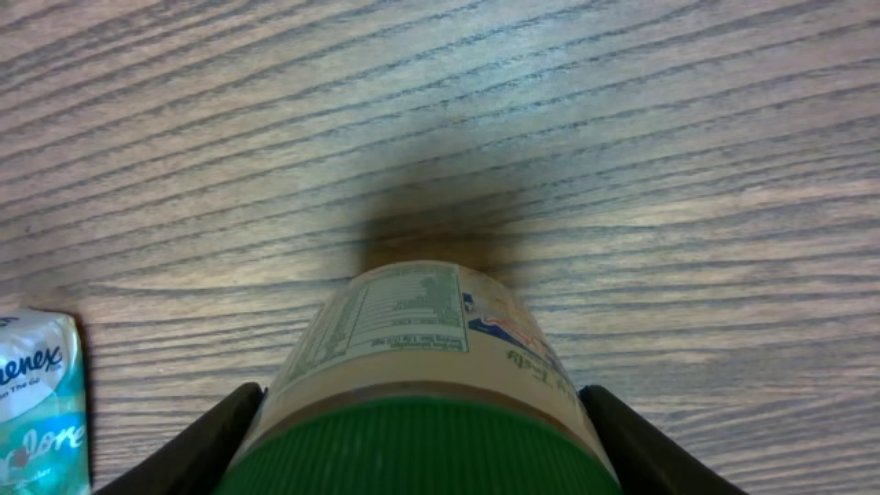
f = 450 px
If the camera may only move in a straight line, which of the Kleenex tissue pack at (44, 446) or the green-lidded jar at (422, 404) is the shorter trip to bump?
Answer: The green-lidded jar.
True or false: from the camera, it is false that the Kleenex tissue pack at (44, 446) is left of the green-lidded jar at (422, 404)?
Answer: False.
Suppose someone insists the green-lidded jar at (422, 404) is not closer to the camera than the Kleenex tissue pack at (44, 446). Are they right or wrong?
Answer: Wrong.
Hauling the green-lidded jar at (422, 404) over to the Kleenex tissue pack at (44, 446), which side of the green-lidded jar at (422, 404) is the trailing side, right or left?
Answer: Right.
